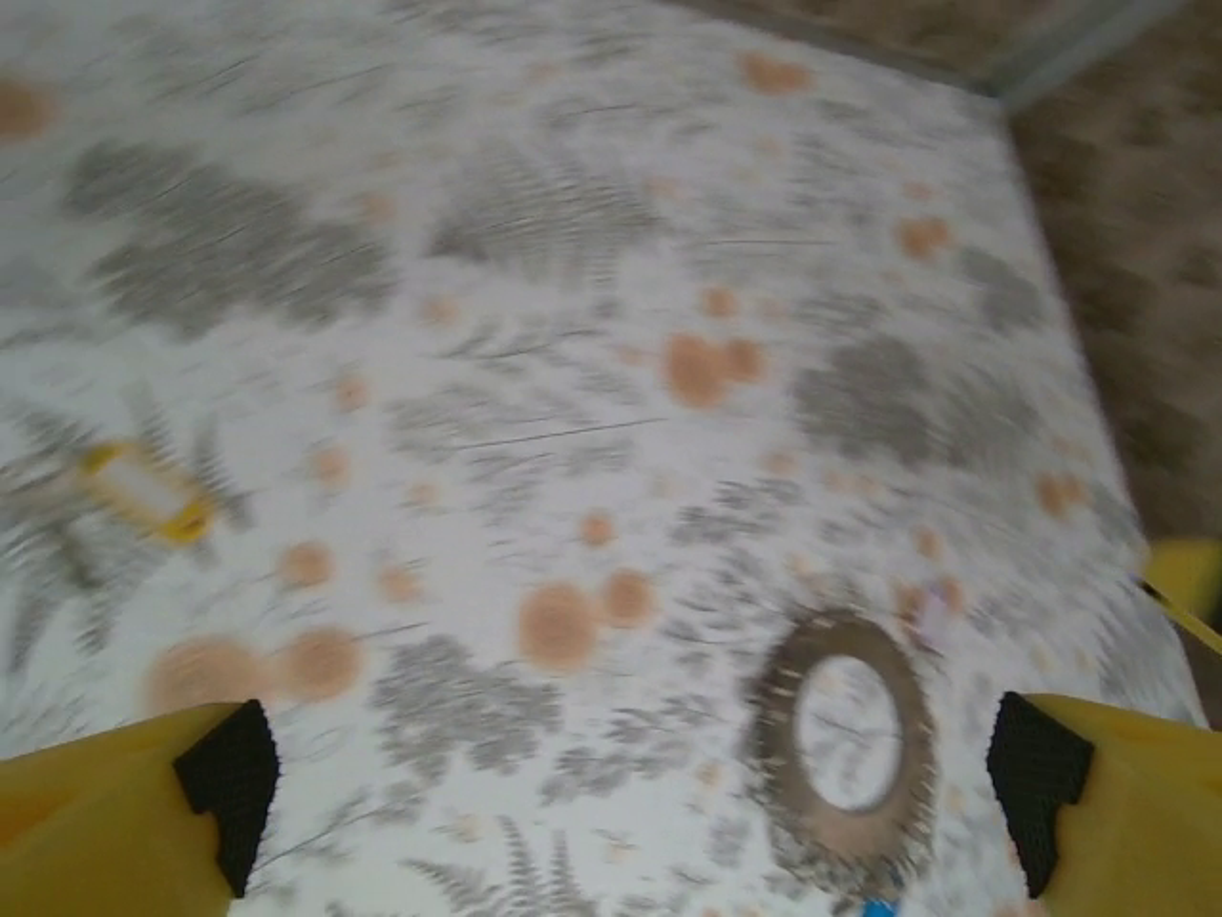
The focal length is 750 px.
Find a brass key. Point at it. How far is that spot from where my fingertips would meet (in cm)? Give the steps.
Where the fingertips would meet: pixel (631, 731), depth: about 9.4 cm
Brass key: pixel (138, 493), depth: about 27.5 cm
Forward = object depth - fingertip depth = 27.5 - 9.4 = 18.1 cm
Right of the fingertips: about -18.1 cm
Down from the fingertips: about -2.2 cm
Total distance = sqrt(forward^2 + right^2 + down^2) = sqrt(18.1^2 + (-18.1)^2 + (-2.2)^2) = 25.7 cm
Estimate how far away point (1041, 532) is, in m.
0.590
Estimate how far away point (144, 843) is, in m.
0.071
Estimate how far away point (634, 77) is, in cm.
47.9
